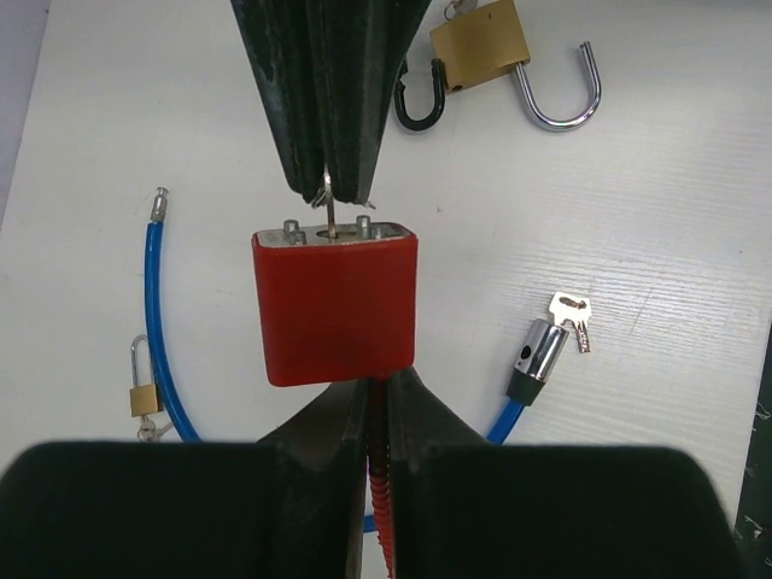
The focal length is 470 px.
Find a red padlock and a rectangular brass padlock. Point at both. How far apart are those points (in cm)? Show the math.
Red padlock: pixel (335, 300), depth: about 9.3 cm
Rectangular brass padlock: pixel (480, 45), depth: about 35.7 cm
Gap in the image plane: about 21.0 cm
Depth gap = 35.7 - 9.3 = 26.4 cm
Total distance = sqrt(gap in the image plane^2 + depth gap^2) = sqrt(21.0^2 + 26.4^2) = 33.7 cm
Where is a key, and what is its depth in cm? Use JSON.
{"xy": [567, 308], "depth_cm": 34.1}
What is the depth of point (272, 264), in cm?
8.8
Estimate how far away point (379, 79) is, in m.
0.09
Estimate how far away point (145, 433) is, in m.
0.42
